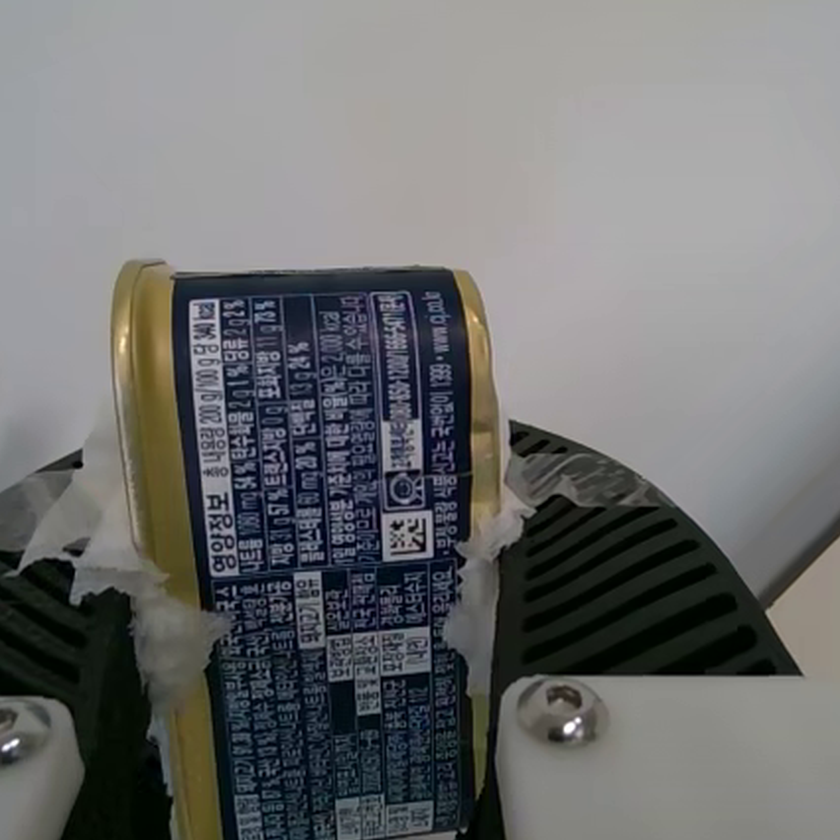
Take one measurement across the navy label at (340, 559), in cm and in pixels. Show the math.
Physical size: about 3.4 cm
Edges: (198, 568), (456, 552)
Size in pixels = sqrt((456 - 198)^2 + (568 - 552)^2) = 258 px
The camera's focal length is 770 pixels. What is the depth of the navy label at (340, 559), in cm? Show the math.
Distance = focal length * physical size / size in pixels = 770 * 3.4 / 258 = 10.1 cm
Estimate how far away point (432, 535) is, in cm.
10.2
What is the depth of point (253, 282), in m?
0.098
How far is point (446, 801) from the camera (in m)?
0.111
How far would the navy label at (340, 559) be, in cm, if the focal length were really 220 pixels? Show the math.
Distance = focal length * physical size / size in pixels = 220 * 3.4 / 258 = 2.9 cm
